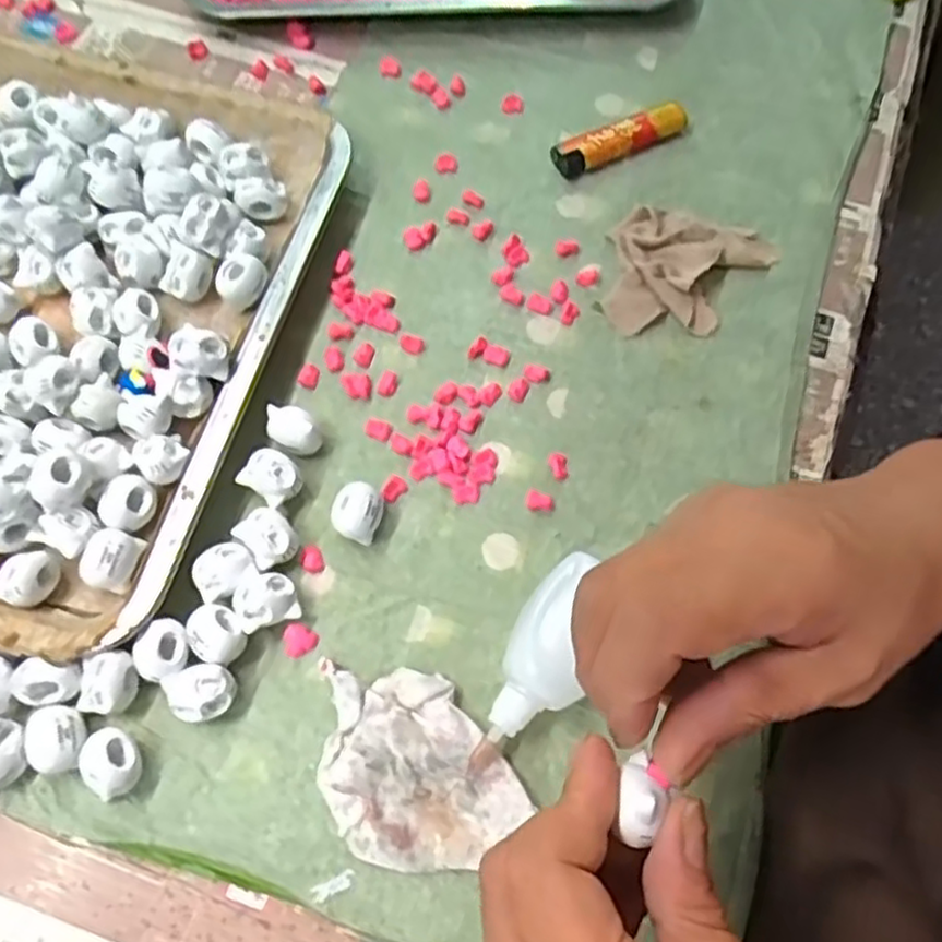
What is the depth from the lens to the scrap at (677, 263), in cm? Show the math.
Edges: (616, 254), (777, 254)
Actual size parallel to the image plane ≈ 8.2 cm
Apparent size = 777 − 616 = 161 px
Focal length ≈ 780 px
Depth = focal length × actual size / apparent size = 780 × 8.2 / 161 = 39.7 cm
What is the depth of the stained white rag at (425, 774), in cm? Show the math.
Edges: (315, 780), (521, 782)
Actual size parallel to the image plane ≈ 8.3 cm
Apparent size = √((521 − 315)² + (782 − 780)²) = 206 px
Depth = focal length × actual size / apparent size = 780 × 8.3 / 206 = 31.4 cm
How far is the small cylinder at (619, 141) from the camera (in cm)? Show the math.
Edges: (554, 165), (686, 114)
Actual size parallel to the image plane ≈ 8.0 cm
Apparent size = √((686 − 554)² + (165 − 114)²) = 142 px
Depth = focal length × actual size / apparent size = 780 × 8.0 / 142 = 43.9 cm
